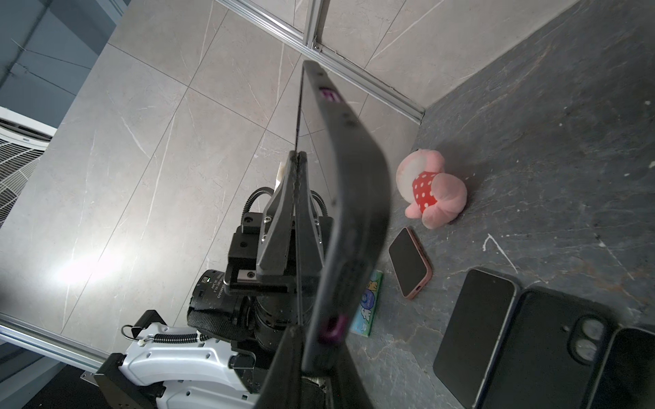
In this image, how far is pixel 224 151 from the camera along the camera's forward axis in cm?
69.6

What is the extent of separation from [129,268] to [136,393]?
0.45 metres

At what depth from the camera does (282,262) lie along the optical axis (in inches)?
6.26

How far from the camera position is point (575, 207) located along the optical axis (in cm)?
24.8

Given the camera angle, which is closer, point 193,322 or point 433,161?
point 193,322

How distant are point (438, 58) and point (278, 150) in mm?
490

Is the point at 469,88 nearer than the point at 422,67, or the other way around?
the point at 469,88

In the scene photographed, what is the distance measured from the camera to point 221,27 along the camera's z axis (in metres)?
0.72

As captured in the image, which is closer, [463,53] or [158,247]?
[463,53]

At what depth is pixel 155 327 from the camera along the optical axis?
1.089ft

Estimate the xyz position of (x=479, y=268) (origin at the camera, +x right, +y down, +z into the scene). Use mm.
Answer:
(232, 83, 323)

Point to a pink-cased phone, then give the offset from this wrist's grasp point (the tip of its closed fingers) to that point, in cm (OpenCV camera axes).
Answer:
[409,261], offset (18.9, 5.7, 36.5)

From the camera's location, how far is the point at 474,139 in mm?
445

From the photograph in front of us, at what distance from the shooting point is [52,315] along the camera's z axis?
1.993 ft

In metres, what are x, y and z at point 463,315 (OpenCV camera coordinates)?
(0.201, 0.140, 0.310)

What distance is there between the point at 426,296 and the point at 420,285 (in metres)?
0.02

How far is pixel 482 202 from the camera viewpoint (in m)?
0.36

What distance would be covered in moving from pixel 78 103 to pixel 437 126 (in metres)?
0.99

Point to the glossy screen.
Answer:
(314,117)
